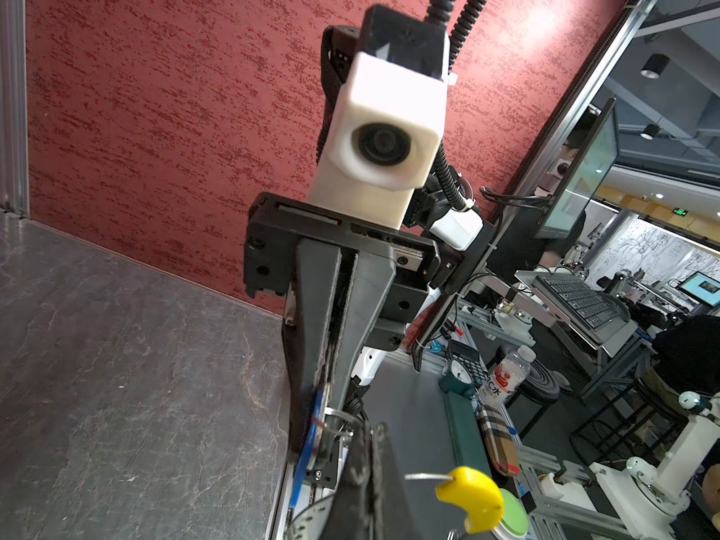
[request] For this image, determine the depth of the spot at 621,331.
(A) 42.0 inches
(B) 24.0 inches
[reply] B
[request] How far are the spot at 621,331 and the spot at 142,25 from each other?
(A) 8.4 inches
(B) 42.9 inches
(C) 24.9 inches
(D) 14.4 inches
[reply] B
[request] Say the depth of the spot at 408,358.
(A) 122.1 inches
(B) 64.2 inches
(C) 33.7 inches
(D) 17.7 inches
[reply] C
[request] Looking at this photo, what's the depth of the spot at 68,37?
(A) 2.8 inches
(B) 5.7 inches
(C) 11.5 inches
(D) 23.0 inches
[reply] D
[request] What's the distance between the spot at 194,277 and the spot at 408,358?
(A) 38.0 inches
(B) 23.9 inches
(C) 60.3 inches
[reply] B
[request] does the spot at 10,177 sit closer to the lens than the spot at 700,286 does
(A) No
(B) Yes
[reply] B
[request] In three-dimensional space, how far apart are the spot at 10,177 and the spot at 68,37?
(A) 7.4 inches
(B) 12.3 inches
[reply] B
